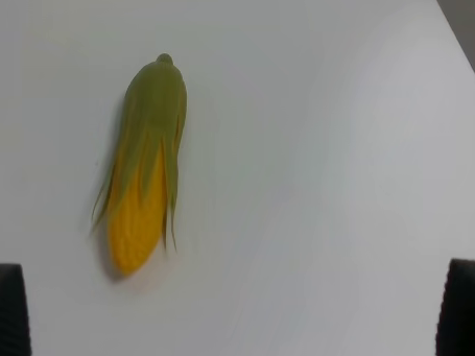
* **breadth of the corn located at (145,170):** 4.8 cm
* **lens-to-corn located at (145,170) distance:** 42.8 cm
